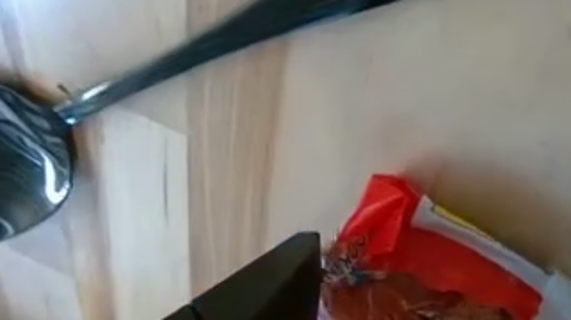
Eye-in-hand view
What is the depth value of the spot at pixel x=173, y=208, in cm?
It's roughly 15.7 cm from the lens.

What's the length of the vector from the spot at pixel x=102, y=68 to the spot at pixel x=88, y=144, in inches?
Best guess: 1.1 in.

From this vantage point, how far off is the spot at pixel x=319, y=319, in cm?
Around 11.6 cm.

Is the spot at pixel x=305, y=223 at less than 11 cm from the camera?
no

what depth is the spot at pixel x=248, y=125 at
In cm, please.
That's 12.6 cm.

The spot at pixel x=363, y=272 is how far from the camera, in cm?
I'd say 11.2 cm.

